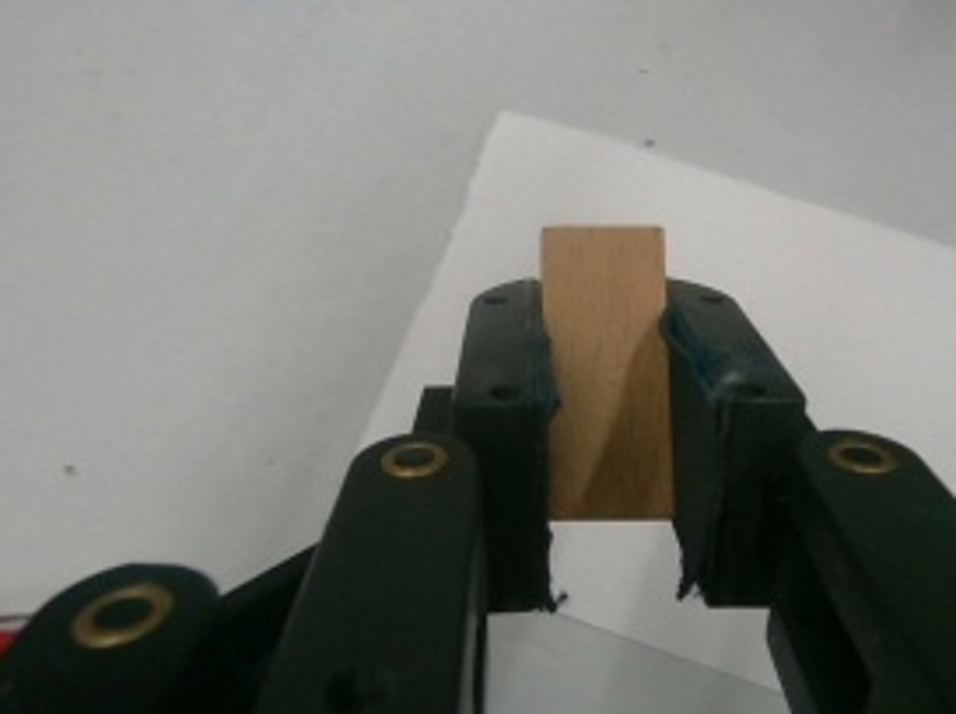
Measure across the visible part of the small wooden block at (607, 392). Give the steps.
Physical size ≈ 3.9 cm
Opposite edges: (601, 224), (612, 517)
Apparent size = √((612 − 601)² + (517 − 224)²) = 293 px
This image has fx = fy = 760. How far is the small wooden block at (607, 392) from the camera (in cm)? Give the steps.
Depth = focal length × physical size / apparent size = 760 × 3.9 / 293 = 10.1 cm
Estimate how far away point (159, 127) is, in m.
0.187
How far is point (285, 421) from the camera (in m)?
0.165
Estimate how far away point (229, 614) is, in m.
0.068
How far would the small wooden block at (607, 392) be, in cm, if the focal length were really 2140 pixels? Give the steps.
Depth = focal length × physical size / apparent size = 2140 × 3.9 / 293 = 28.5 cm
